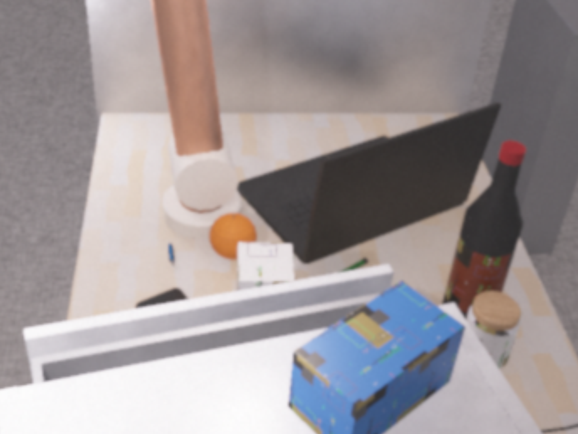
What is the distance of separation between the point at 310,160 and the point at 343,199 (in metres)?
0.280

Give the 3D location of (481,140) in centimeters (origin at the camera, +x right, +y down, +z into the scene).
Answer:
(30.6, -12.4, 133.1)

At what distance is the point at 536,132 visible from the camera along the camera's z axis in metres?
2.071

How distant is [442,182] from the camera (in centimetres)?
135.2

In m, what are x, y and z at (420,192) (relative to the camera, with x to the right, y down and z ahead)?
(0.211, -0.041, 1.335)

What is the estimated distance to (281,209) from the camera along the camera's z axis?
1.378 metres

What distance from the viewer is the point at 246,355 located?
696 mm

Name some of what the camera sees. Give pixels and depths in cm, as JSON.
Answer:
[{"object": "laptop", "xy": [372, 185], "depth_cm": 124.6}, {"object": "jar", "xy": [494, 323], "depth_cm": 109.7}, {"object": "box", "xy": [373, 369], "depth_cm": 60.8}, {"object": "bottle", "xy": [488, 234], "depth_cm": 109.1}]

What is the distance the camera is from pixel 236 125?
5.217 feet

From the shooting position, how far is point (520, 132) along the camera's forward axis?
2175mm

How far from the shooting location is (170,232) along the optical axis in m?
1.330

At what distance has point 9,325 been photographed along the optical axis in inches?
76.70
